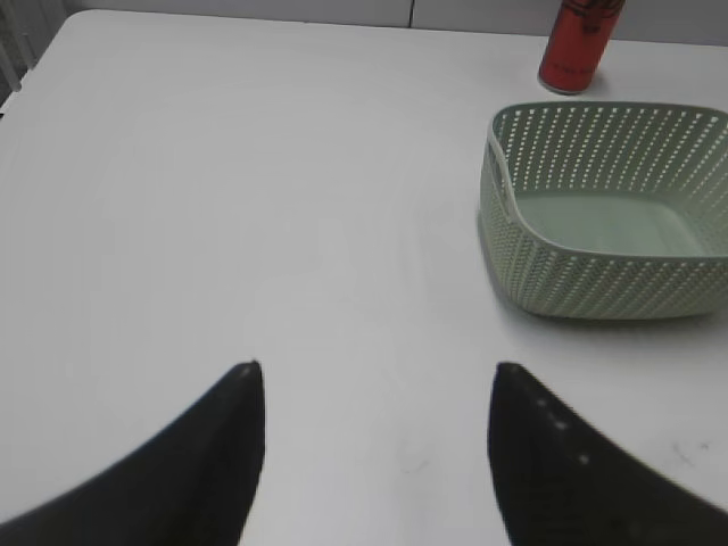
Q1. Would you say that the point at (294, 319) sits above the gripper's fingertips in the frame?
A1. yes

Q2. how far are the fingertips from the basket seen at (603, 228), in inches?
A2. 15.7 in

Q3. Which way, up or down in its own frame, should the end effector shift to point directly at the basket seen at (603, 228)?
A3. down

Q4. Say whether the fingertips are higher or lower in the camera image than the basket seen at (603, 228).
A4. lower

